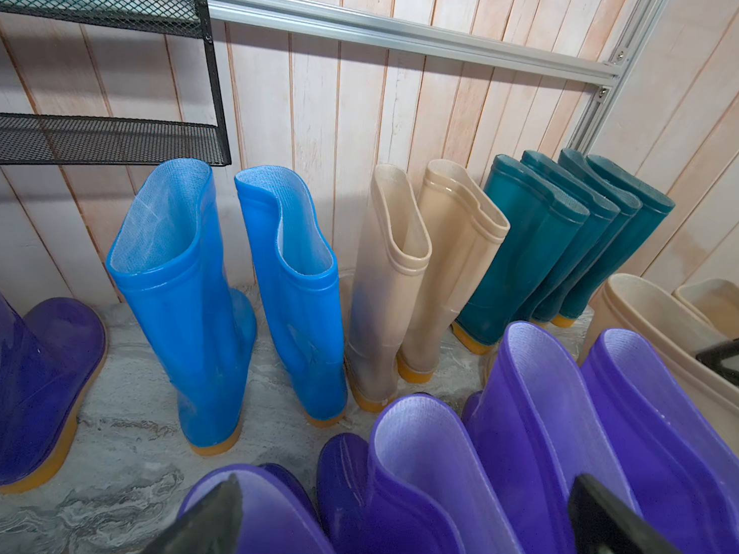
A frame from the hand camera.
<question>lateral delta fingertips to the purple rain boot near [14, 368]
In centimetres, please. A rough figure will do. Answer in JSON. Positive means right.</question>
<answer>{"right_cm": -37}</answer>
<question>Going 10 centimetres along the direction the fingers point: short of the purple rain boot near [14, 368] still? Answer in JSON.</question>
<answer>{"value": true}</answer>
